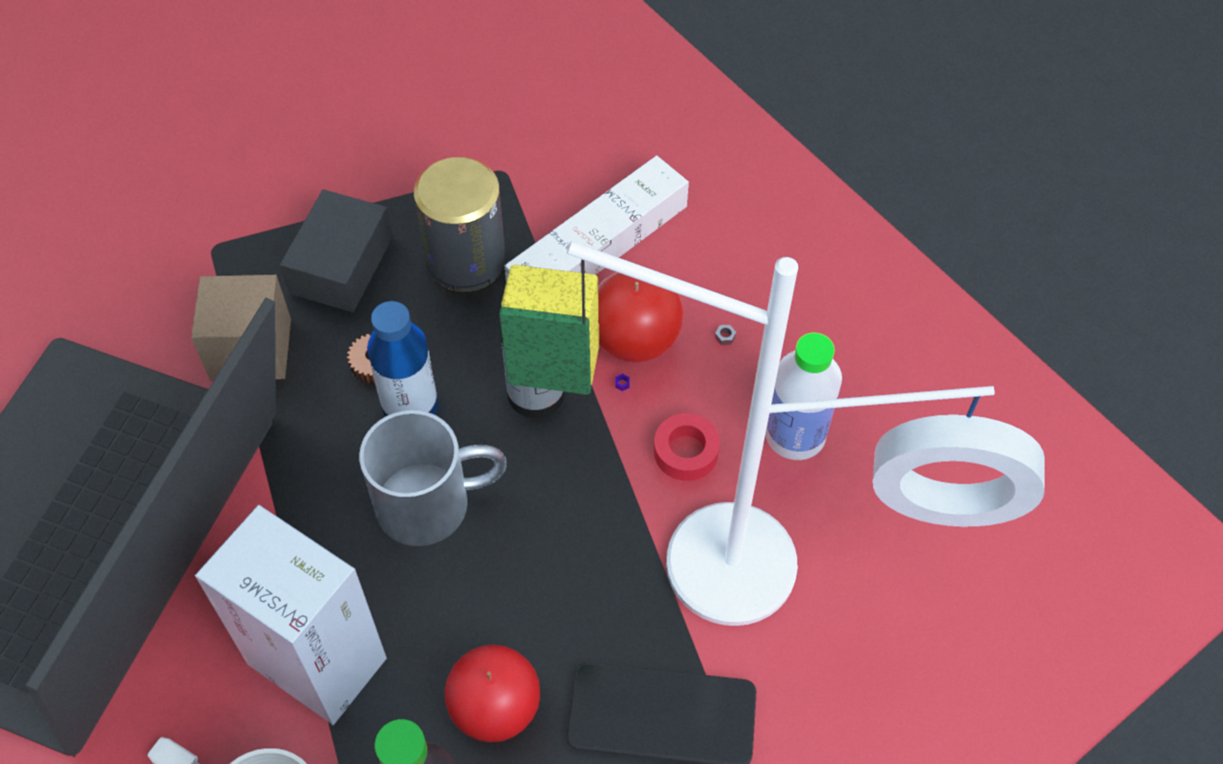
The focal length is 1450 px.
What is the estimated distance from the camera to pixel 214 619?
46.05 inches

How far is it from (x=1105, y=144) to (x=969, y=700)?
5.689 ft

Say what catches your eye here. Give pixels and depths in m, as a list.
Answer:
- bottle (400, 362): 1.175 m
- box (294, 613): 0.985 m

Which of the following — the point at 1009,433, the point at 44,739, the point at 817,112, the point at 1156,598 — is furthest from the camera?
the point at 817,112

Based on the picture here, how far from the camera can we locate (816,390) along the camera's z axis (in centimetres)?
116.0

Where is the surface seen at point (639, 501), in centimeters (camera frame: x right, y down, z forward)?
(2.4, 10.1, 122.6)

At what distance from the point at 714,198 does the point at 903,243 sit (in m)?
0.18

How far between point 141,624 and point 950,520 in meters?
0.62

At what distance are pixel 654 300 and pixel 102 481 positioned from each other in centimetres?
49.0

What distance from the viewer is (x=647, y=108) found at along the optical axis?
4.772 feet

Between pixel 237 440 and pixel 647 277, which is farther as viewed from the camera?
pixel 237 440

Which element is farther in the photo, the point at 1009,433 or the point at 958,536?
the point at 958,536

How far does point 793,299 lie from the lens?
133.5cm

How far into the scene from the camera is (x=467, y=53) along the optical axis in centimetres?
149.1

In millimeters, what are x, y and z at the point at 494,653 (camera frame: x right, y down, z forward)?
(-88, 204, 1091)

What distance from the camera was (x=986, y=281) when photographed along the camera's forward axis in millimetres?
2456

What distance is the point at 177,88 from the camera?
4.806 ft

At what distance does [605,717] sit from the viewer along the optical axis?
1.12 m
